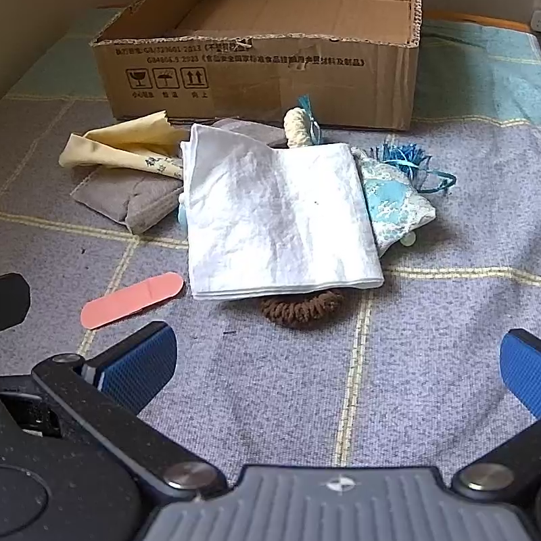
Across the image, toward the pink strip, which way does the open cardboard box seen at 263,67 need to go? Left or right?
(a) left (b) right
a
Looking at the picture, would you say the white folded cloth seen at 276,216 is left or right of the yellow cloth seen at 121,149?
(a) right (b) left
a
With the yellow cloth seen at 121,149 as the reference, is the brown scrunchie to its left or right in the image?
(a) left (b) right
b
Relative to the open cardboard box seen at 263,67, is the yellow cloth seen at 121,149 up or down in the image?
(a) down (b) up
a
